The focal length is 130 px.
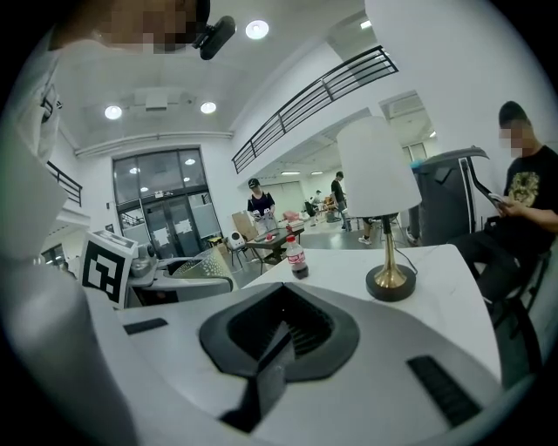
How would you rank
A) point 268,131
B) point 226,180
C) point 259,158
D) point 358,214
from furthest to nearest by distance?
point 226,180 > point 259,158 > point 268,131 > point 358,214

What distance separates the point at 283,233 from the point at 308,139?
2444mm

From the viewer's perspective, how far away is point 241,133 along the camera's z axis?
14.970 feet

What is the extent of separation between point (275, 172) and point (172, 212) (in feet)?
13.71

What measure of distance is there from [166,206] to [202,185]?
1.56m

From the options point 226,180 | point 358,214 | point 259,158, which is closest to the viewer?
point 358,214

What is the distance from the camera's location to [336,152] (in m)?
4.28

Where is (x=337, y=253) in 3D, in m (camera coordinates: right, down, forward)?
(0.245, 0.135, 0.544)

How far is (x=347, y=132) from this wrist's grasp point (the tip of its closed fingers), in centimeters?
28.0

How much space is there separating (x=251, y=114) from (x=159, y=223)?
16.539 ft

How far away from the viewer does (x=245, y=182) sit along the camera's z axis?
16.979ft

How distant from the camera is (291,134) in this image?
2997 mm

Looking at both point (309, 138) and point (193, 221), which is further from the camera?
point (193, 221)

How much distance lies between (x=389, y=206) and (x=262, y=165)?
4.35 meters

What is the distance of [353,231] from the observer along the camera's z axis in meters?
3.10

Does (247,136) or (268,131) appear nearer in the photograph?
(268,131)

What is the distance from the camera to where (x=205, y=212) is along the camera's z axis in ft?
15.61

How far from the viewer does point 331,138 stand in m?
3.03

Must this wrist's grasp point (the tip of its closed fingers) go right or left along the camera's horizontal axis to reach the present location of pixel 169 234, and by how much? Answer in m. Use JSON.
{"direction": "left", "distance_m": 3.958}

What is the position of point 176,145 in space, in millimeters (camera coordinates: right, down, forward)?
(-3962, -2916, 3761)

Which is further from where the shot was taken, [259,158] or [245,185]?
[245,185]

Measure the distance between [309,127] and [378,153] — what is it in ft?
10.54

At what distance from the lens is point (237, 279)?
2.33 m

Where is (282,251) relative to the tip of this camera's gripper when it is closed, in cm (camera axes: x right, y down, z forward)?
(2.3, 34.4, 166.6)

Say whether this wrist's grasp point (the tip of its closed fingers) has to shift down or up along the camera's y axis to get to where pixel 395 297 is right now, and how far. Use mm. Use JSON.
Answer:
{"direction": "down", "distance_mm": 113}

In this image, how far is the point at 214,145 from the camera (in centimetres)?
475.6

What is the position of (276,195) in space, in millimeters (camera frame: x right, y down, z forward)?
(-242, -1305, 6334)
